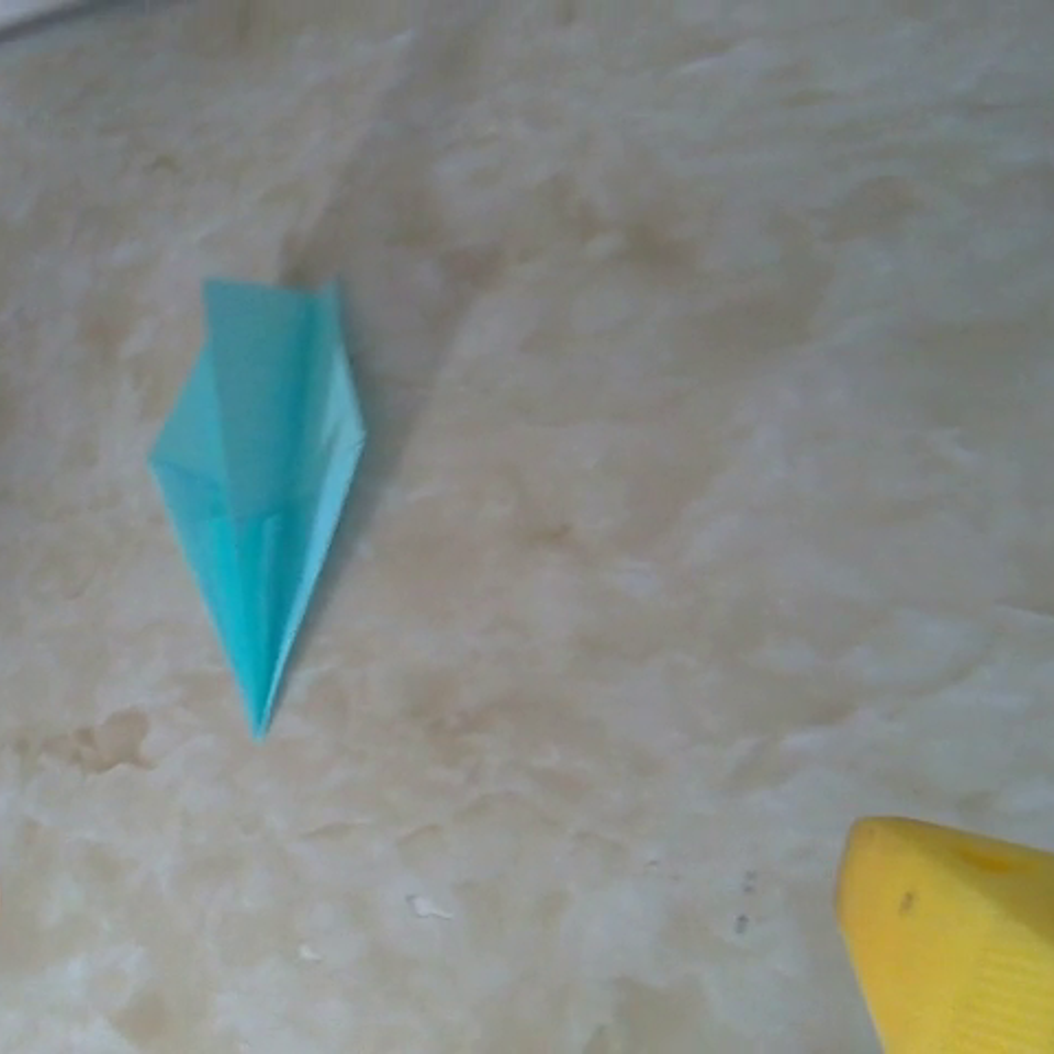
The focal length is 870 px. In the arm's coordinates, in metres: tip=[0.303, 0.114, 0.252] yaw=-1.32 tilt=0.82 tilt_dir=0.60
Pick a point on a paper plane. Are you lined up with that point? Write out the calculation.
Paper plane: pixel (262, 506)
Spot straight below the gripper: (642, 822)
Gap right in the picture ≈ -0.146 m
Gap up in the picture ≈ 0.129 m
Picture right, in the arm's axes = (cos(yaw), sin(yaw)) = (cos(-1.32), sin(-1.32)) = (0.248, -0.969)
Picture up, in the arm's axes = (-sin(yaw), cos(yaw)) = (0.969, 0.248)
Move = gap right × picture right + gap up × picture up = -0.146 × (0.248, -0.969) + 0.129 × (0.969, 0.248) = (0.089, 0.173) m
New position = tip + move = (0.303, 0.114) + (0.089, 0.173) = (0.392, 0.287) m
Distance to move = √(0.089² + 0.173²) = 0.195 m
Lined up (within 0.02 m)? 0.195 ≥ 0.02, so no
